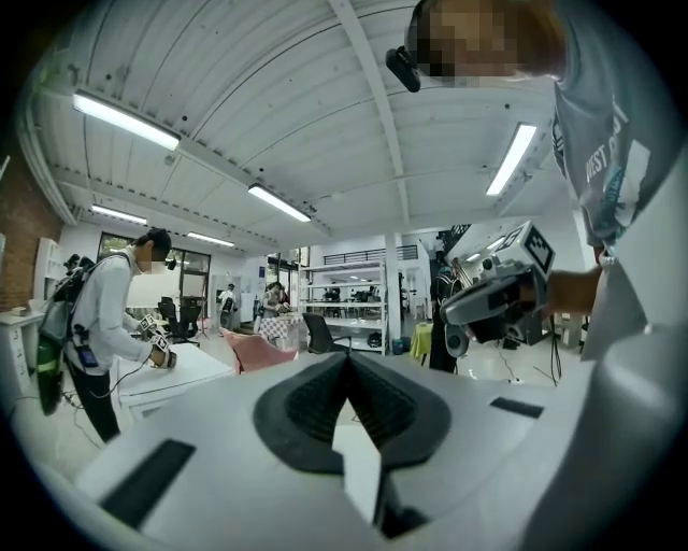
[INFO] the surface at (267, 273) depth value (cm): 432.6
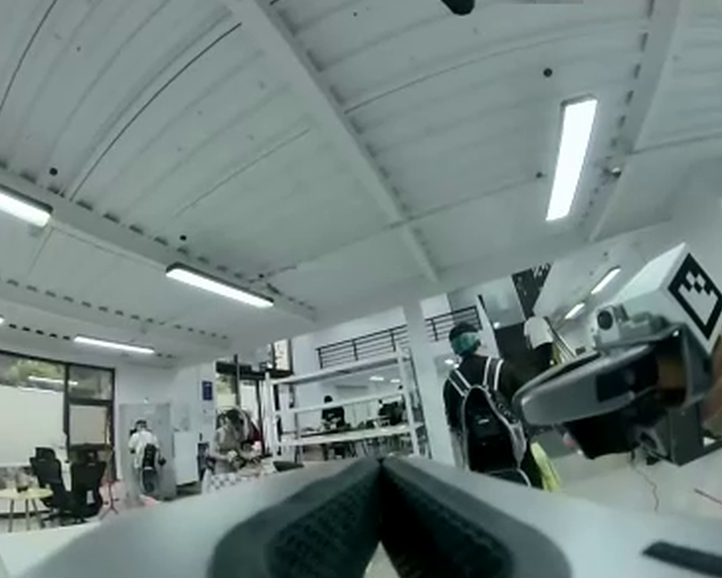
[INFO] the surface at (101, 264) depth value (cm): 214.8
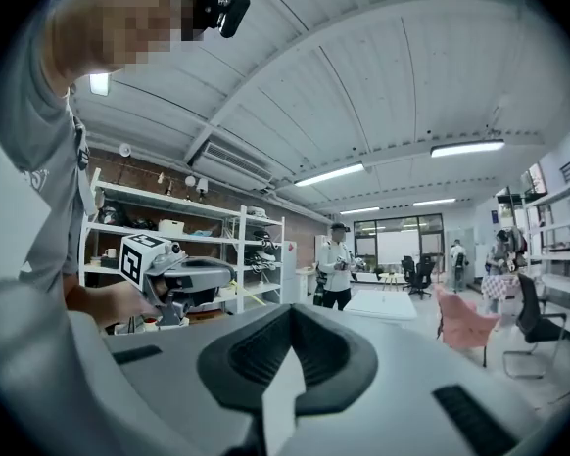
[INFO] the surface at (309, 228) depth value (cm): 449.1
